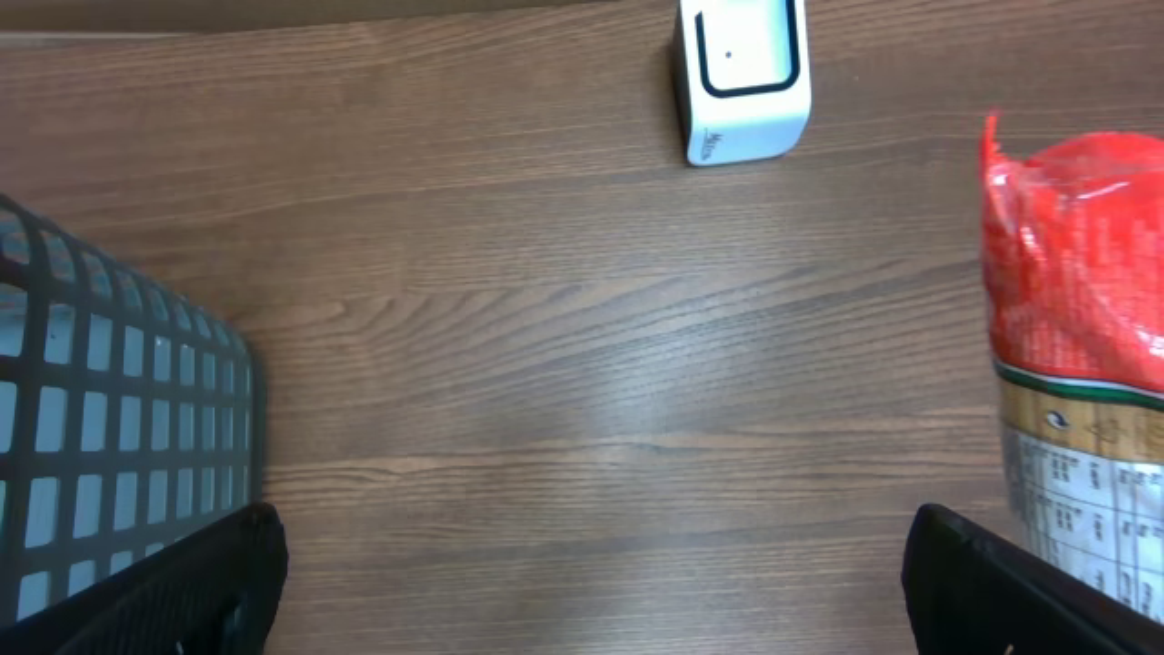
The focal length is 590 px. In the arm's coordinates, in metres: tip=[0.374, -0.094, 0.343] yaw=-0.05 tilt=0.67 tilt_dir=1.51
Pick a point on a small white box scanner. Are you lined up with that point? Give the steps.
Small white box scanner: pixel (741, 37)
Spot straight below the gripper: (579, 477)
Error right in the image ≈ 0.114 m
Error up in the image ≈ 0.311 m
Image right, in the arm's axes = (cos(yaw), sin(yaw)) = (cos(-0.05), sin(-0.05)) = (0.999, -0.050)
Image up, in the arm's axes = (-sin(yaw), cos(yaw)) = (0.050, 0.999)
Move = error right * image right + error up * image up = 0.114 * (0.999, -0.050) + 0.311 * (0.050, 0.999) = (0.129, 0.305) m
Goal = tip + move = (0.374, -0.094) + (0.129, 0.305) = (0.503, 0.211) m
Length of the move = sqrt(0.129^2 + 0.305^2) = 0.331 m
Lined up (within 0.02 m)? 0.331 >= 0.02, so no
